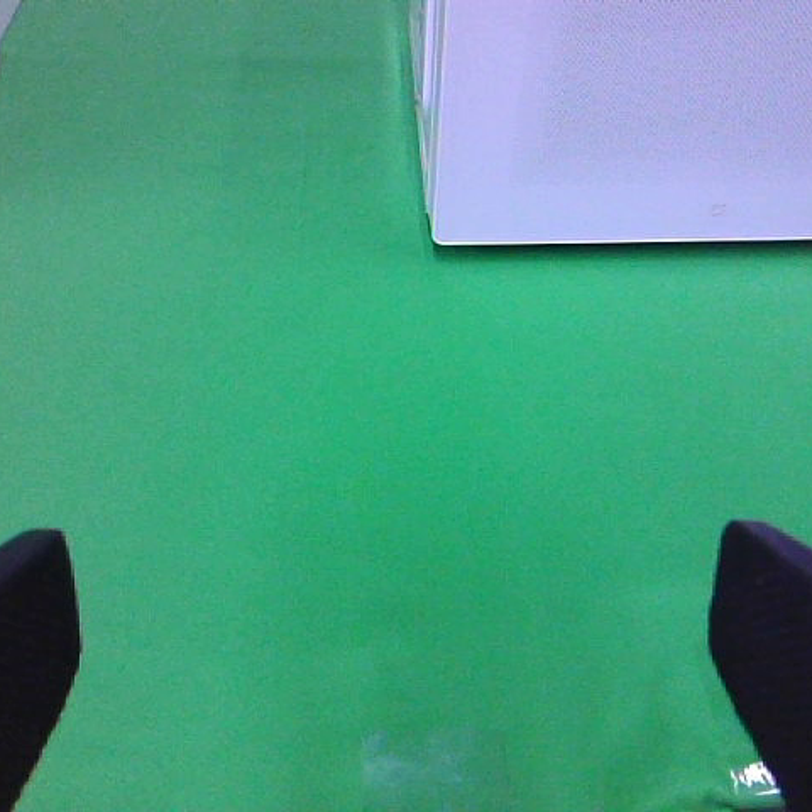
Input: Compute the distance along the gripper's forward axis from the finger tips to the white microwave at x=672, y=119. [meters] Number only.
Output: 0.405
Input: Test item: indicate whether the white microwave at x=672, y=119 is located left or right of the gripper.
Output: right
